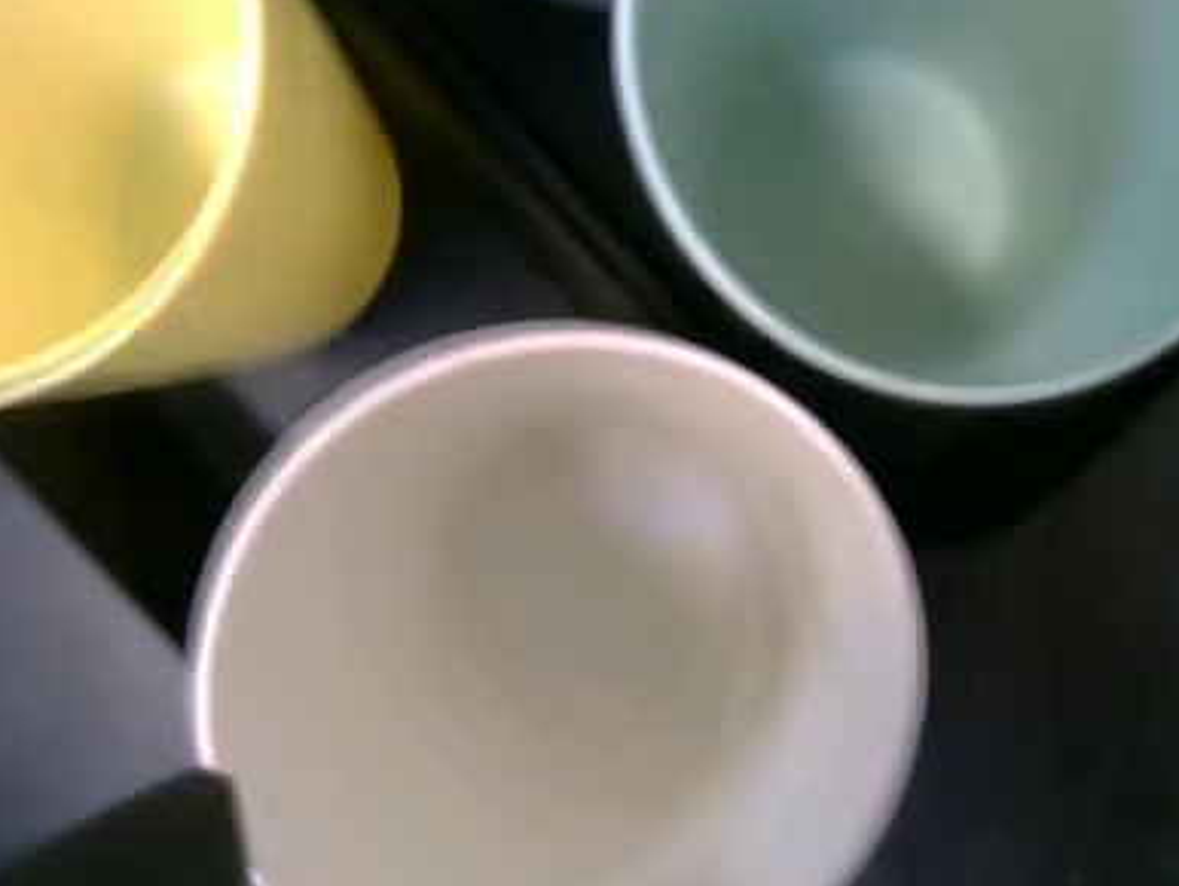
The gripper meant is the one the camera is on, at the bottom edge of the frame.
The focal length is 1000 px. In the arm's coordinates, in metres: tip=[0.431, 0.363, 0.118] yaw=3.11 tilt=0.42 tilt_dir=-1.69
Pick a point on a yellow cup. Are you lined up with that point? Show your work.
Yellow cup: at (71, 187)
Where the gripper would land: (702, 647)
Offset right in the picture ≈ -0.107 m
Offset up in the picture ≈ 0.078 m
Picture right, in the arm's axes = (cos(yaw), sin(yaw)) = (cos(3.11), sin(3.11)) = (-1.000, 0.032)
Picture up, in the arm's axes = (-sin(yaw), cos(yaw)) = (-0.032, -1.000)
Move = offset right * picture right + offset up * picture up = -0.107 * (-1.000, 0.032) + 0.078 * (-0.032, -1.000) = (0.105, -0.081) m
Target = tip + move = (0.431, 0.363) + (0.105, -0.081) = (0.536, 0.282) m
Distance to move = sqrt(0.105^2 + (-0.081)^2) = 0.133 m
Lined up (within 0.02 m)? 0.133 >= 0.02, so no
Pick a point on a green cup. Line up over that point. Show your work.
Green cup: at (975, 135)
Where the gripper would land: (702, 647)
Offset right in the picture ≈ 0.046 m
Offset up in the picture ≈ 0.095 m
Picture right, in the arm's axes = (cos(yaw), sin(yaw)) = (cos(3.11), sin(3.11)) = (-1.000, 0.032)
Picture up, in the arm's axes = (-sin(yaw), cos(yaw)) = (-0.032, -1.000)
Move = offset right * picture right + offset up * picture up = 0.046 * (-1.000, 0.032) + 0.095 * (-0.032, -1.000) = (-0.049, -0.094) m
Target = tip + move = (0.431, 0.363) + (-0.049, -0.094) = (0.382, 0.269) m
Distance to move = sqrt((-0.049)^2 + (-0.094)^2) = 0.106 m
Lined up before the move (within 0.02 m)? 0.106 >= 0.02, so no
